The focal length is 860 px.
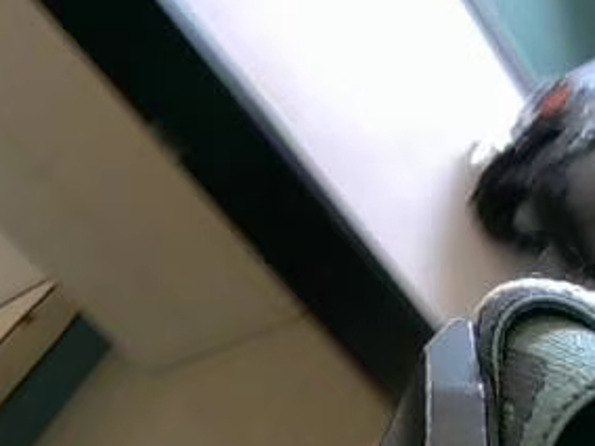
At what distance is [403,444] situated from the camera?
7.8 centimetres

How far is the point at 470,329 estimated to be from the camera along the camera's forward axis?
91 millimetres

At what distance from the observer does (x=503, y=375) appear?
83mm

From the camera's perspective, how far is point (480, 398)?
0.258 feet

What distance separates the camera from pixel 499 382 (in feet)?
0.268
